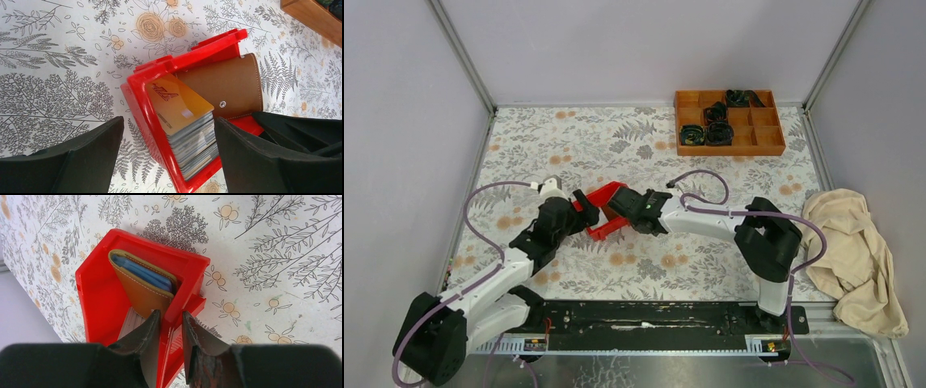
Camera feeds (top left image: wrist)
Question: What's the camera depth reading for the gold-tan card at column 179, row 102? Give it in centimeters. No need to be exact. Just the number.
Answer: 17

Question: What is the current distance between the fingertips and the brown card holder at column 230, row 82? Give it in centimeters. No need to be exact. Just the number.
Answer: 11

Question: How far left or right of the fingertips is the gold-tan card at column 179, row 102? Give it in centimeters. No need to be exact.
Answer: right: 1

